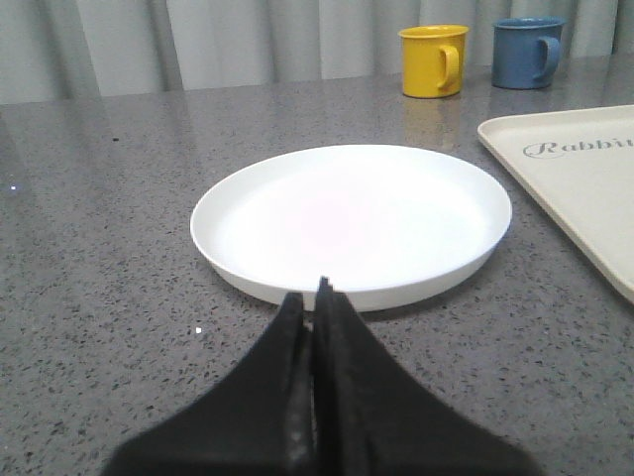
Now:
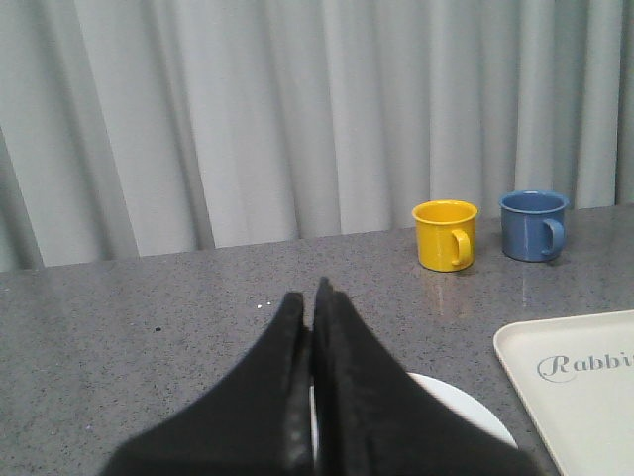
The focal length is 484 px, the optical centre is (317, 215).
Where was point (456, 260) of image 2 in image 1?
[442, 81]
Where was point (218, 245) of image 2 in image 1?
[187, 87]
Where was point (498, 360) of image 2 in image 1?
[482, 149]
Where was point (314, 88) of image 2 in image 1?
out of view
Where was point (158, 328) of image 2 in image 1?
[116, 140]
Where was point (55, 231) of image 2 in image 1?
[8, 62]
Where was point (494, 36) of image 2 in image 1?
out of view
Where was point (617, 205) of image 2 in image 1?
[614, 54]
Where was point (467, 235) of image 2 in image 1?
[456, 50]
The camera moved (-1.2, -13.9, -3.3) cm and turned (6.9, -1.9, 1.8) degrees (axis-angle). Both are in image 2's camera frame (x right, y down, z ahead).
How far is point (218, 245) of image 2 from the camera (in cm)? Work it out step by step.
In image 1: (187, 87)
Lens distortion: small
Corrected for the turn = (187, 87) rotated by (-6.9, 1.9, -1.8) degrees = (204, 152)
Parallax in y = 152 - 245 = -93 px
Pixels from centre = 152 - 215 = -63 px
Depth = (focal length * move down - pixels from centre * move ahead) / parallax = (484 * (-13.9) - (-63) * (-3.3)) / (-93) = (-6727.6 - 207.9) / (-93) = -6935.5 / (-93) = 74.6 cm
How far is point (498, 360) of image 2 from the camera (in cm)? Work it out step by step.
In image 1: (482, 149)
Lens distortion: small
Corrected for the turn = (482, 149) rotated by (-6.9, 1.9, -1.8) degrees = (497, 202)
Parallax in y = 202 - 360 = -158 px
Pixels from centre = 202 - 215 = -13 px
Depth = (focal length * move down - pixels from centre * move ahead) / parallax = (484 * (-13.9) - (-13) * (-3.3)) / (-158) = (-6727.6 - 42.9) / (-158) = -6770.5 / (-158) = 42.9 cm
